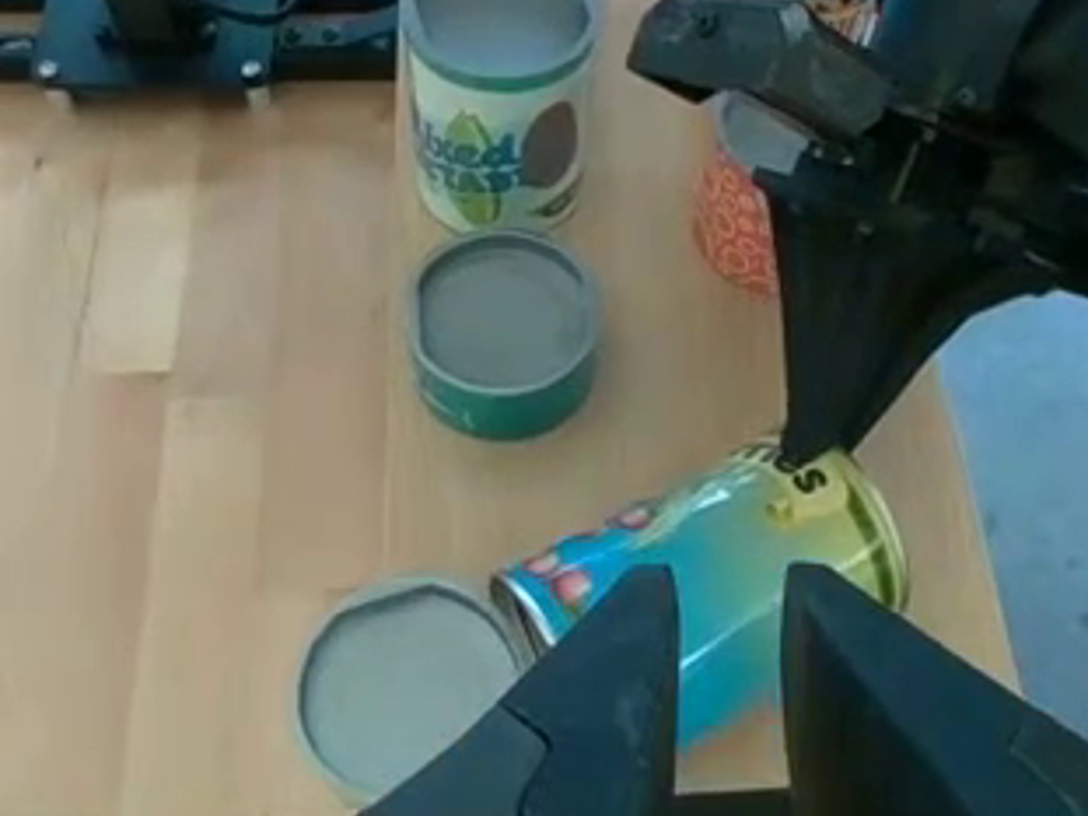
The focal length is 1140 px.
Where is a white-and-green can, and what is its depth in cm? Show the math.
Position in the image: (502, 5)
Edge pixels: (411, 84), (585, 84)
Span in the image = 585 - 411 = 174 px
True span ≈ 5.7 cm
Distance from the camera = focal length * true span / span in the image = 1140 * 5.7 / 174 = 37.3 cm
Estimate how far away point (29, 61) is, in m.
0.62
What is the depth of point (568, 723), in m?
0.07
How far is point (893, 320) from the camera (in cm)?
30.3
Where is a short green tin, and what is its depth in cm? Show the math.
Position in the image: (502, 292)
Edge pixels: (503, 232), (503, 439)
Span in the image = 439 - 232 = 207 px
True span ≈ 7.1 cm
Distance from the camera = focal length * true span / span in the image = 1140 * 7.1 / 207 = 39.1 cm
